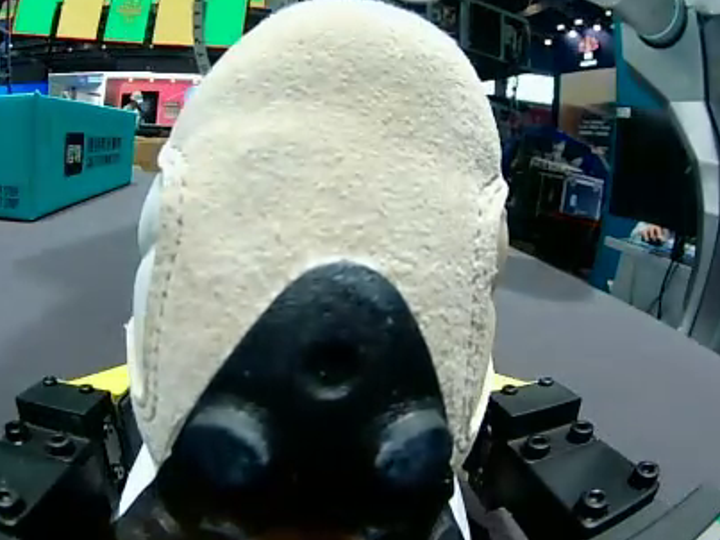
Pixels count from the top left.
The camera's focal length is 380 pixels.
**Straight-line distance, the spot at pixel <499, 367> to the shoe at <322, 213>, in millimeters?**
170

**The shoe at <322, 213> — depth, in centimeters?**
5.6

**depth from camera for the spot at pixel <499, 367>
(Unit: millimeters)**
191

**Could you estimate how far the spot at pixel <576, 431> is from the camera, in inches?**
2.6

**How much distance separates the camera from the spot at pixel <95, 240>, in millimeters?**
282

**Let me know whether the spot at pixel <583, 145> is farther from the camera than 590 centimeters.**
no

